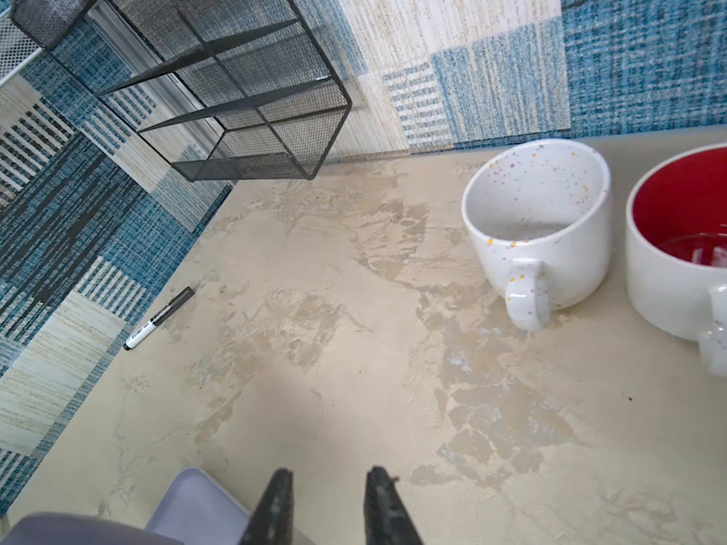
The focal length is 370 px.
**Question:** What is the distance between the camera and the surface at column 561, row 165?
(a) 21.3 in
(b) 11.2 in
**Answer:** b

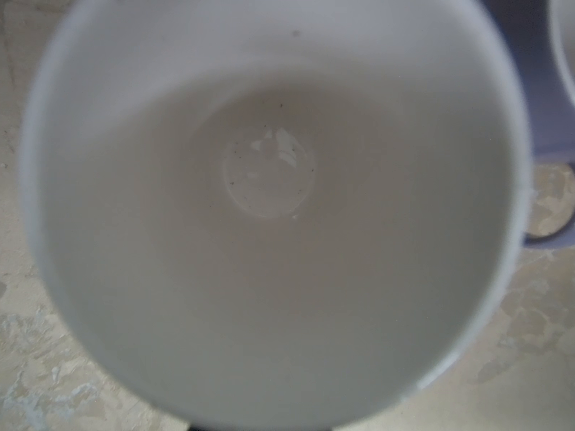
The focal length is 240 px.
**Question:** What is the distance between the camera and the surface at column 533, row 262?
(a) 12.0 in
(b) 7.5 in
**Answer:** b

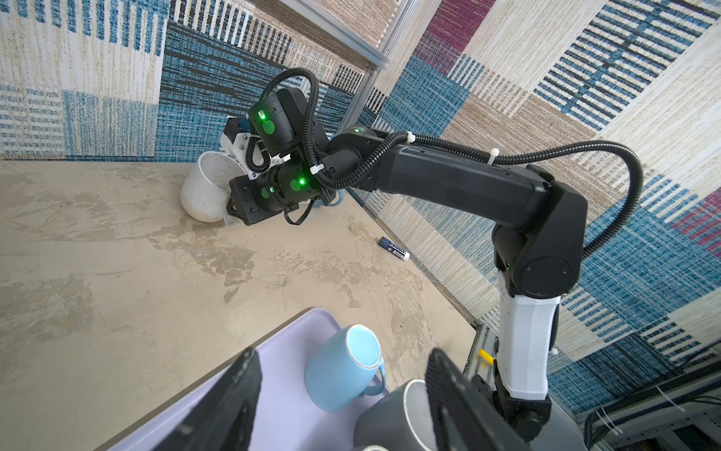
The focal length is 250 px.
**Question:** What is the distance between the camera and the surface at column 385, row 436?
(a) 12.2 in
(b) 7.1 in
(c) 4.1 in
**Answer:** a

